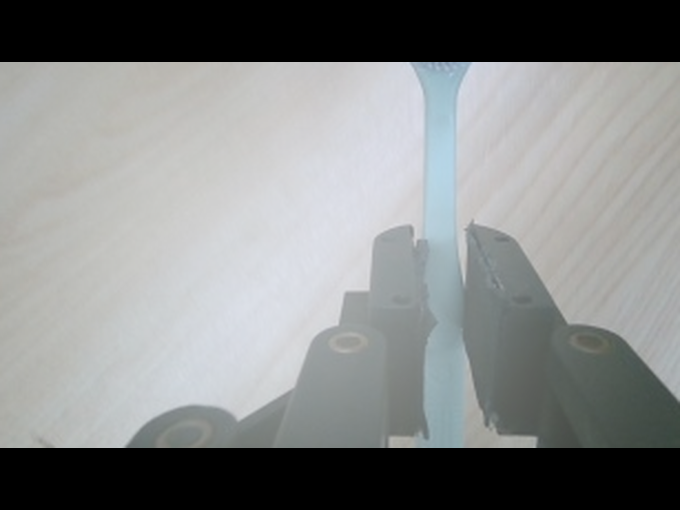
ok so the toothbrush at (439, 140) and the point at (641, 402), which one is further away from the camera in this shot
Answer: The toothbrush at (439, 140) is farther.
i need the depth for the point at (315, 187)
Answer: 6.9 inches, roughly.
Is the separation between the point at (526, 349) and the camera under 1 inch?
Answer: nope
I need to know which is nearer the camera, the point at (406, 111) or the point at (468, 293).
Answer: That would be the point at (468, 293).
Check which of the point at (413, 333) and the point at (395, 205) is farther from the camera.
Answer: The point at (395, 205) is the more distant one.
